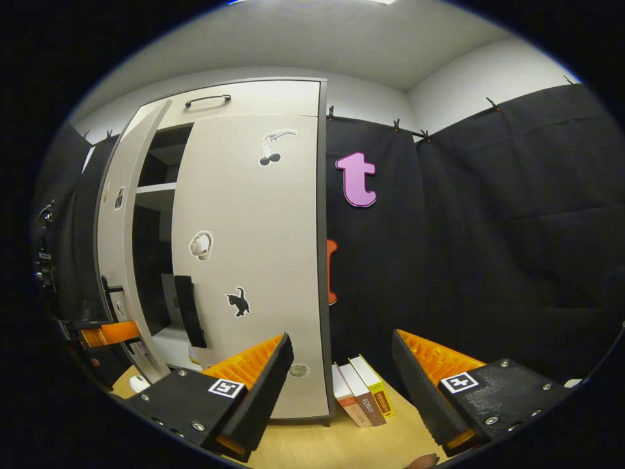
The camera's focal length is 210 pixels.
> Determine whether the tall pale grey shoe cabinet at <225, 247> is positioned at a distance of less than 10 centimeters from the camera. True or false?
False
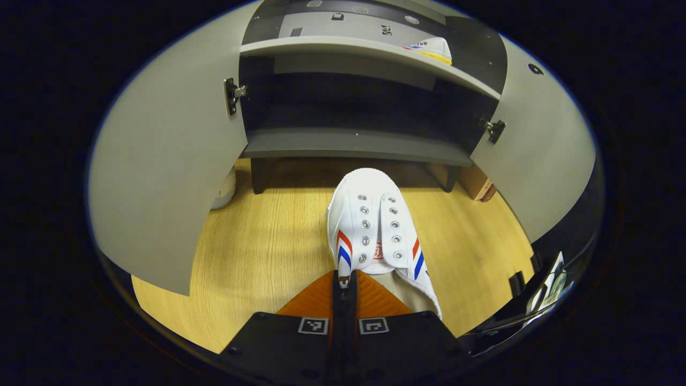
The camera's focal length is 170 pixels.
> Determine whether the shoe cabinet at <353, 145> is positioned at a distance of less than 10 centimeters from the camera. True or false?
False
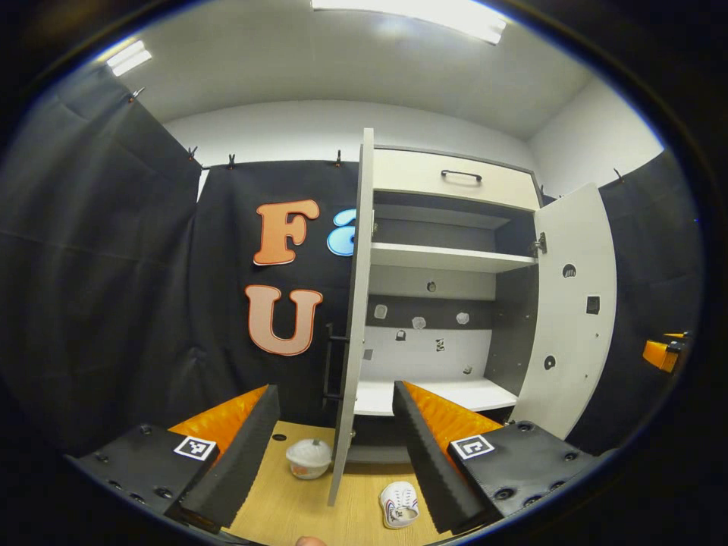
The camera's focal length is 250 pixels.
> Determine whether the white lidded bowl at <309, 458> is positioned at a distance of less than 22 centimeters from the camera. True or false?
False
